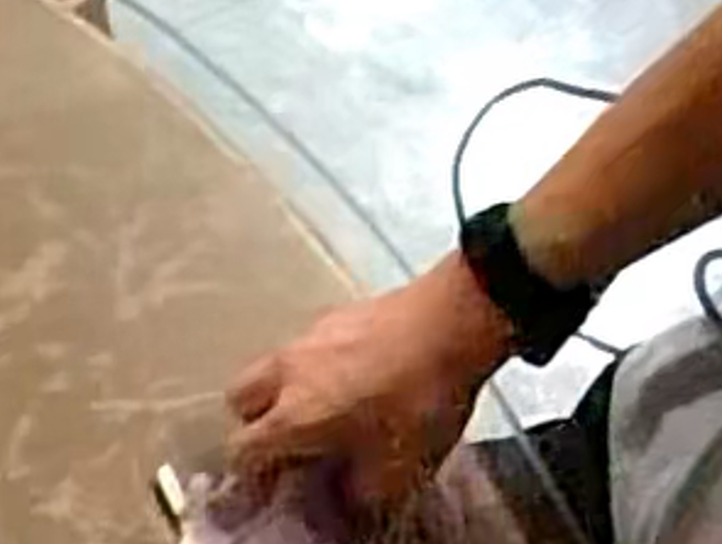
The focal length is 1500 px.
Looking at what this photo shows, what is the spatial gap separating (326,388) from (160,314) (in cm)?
16.0

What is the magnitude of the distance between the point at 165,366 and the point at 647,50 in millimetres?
1320

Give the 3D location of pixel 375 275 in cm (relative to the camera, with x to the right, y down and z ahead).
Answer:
(0.7, 0.2, 76.6)

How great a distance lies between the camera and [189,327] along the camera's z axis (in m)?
0.76

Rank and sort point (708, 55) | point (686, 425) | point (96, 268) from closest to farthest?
point (708, 55) → point (686, 425) → point (96, 268)

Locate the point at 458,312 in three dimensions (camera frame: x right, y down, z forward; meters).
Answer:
(0.039, 0.016, 0.615)

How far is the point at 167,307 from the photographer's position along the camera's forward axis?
0.76m

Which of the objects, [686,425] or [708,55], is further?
[686,425]

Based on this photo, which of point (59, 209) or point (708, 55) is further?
point (59, 209)

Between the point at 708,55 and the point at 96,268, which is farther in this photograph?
the point at 96,268

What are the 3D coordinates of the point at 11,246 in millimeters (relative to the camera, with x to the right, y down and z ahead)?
(-181, -13, 765)

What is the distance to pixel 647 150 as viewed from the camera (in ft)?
1.82

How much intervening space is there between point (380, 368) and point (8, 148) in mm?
280

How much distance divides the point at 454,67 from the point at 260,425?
1.26 metres

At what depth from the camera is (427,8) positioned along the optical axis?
1.88 metres

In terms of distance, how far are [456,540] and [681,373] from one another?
13.1 cm

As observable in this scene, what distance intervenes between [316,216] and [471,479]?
0.520ft

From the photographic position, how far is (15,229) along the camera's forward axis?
30.30 inches

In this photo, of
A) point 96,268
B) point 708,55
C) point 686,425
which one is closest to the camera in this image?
point 708,55

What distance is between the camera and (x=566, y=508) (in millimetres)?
748

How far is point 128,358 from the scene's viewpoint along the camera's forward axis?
746 millimetres

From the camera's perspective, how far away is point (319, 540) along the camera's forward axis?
2.202 feet

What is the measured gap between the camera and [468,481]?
28.77 inches
